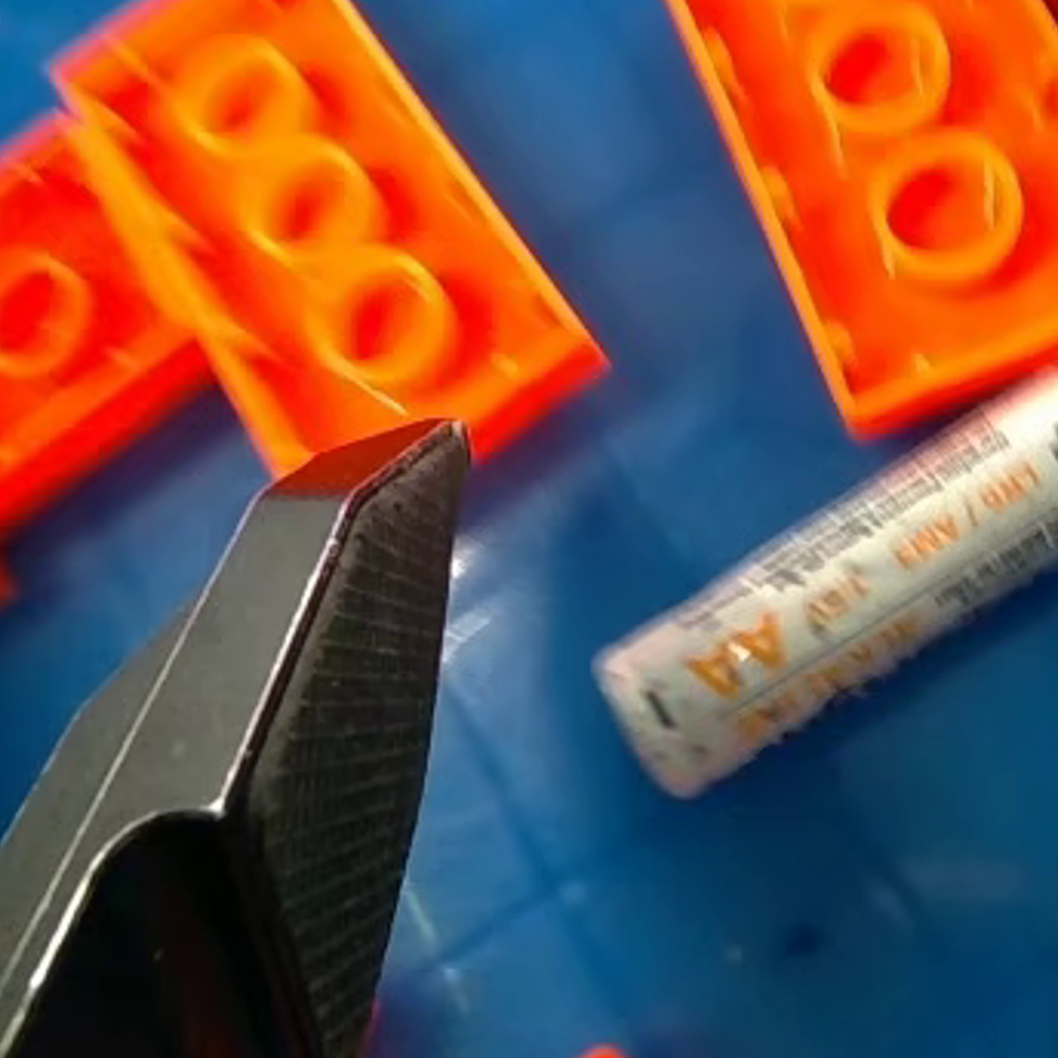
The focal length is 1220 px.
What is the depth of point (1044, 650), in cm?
11.0
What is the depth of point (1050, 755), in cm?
10.8
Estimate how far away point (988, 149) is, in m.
0.11
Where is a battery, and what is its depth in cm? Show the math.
Location: (871, 582)
Endpoints: (827, 508), (919, 650)
Apparent size = sqrt((919 - 827)^2 + (650 - 508)^2) = 169 px
Physical size: about 1.5 cm
Depth = focal length * physical size / apparent size = 1220 * 1.5 / 169 = 10.8 cm
